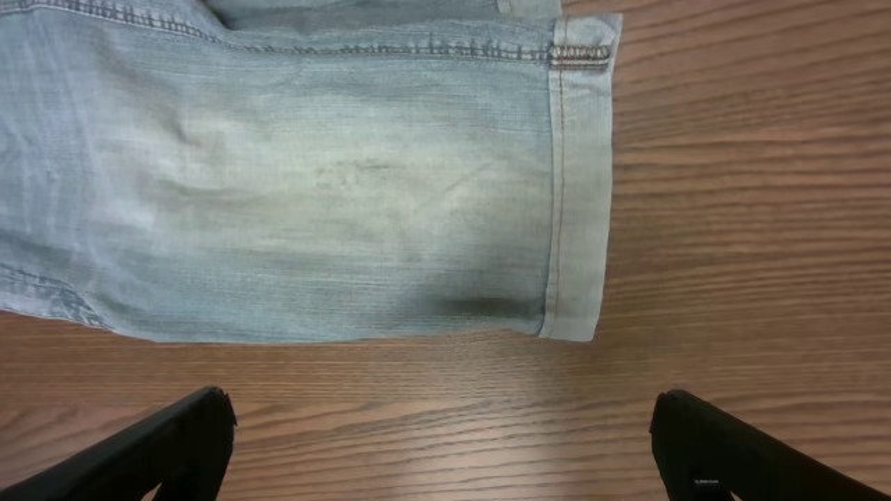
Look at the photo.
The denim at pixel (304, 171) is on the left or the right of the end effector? The denim at pixel (304, 171)? left.
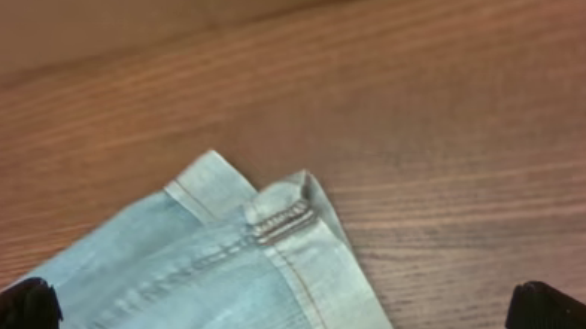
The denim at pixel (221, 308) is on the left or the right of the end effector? The denim at pixel (221, 308)? left.
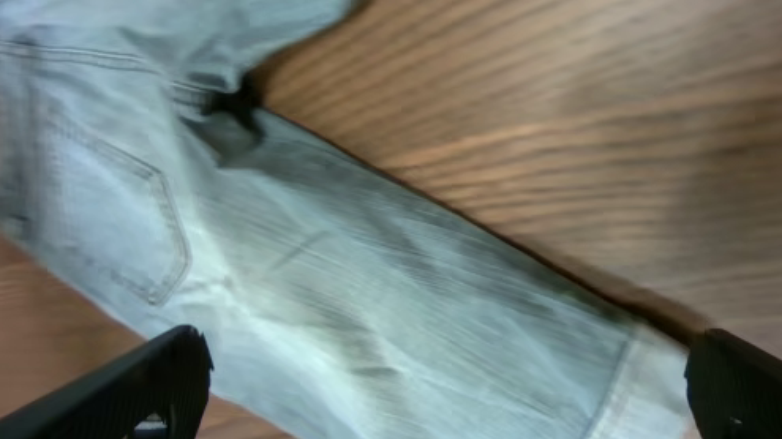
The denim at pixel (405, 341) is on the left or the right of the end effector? The denim at pixel (405, 341)? left.
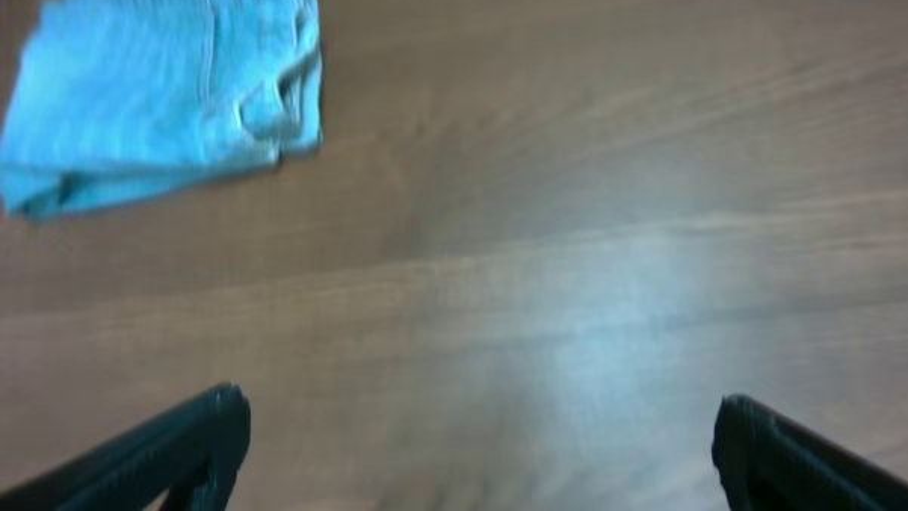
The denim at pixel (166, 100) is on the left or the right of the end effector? The denim at pixel (166, 100)? left.
